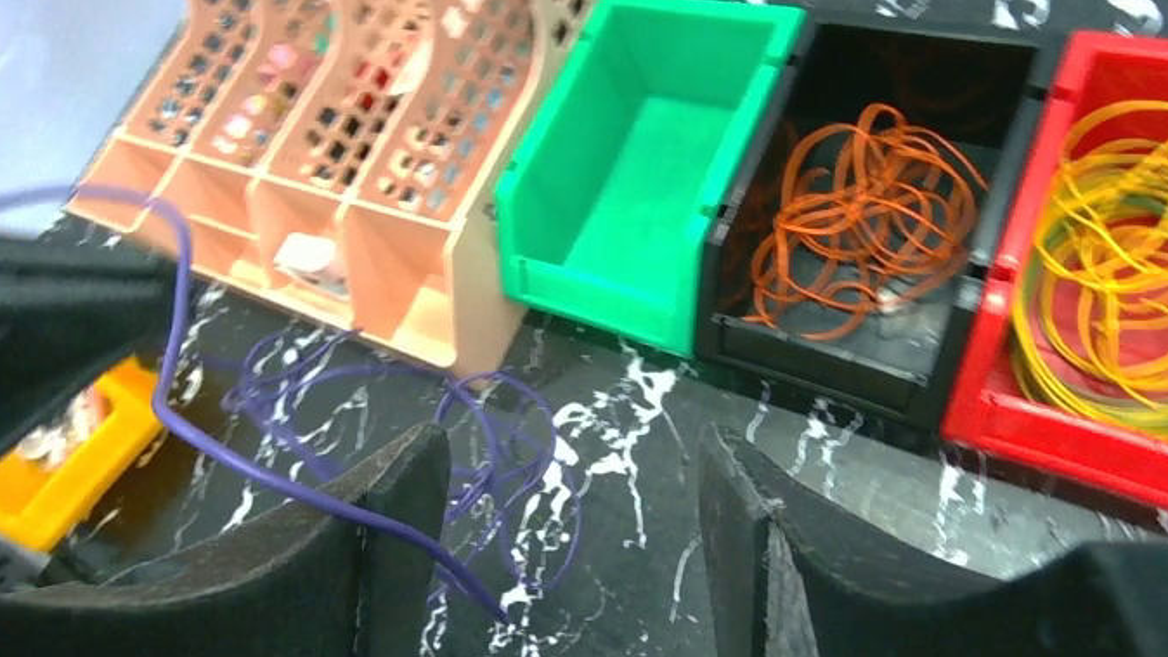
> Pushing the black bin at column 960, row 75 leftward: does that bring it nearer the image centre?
yes
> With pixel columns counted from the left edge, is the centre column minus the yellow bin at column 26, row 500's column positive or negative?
positive
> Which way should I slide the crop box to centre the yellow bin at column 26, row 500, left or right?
left
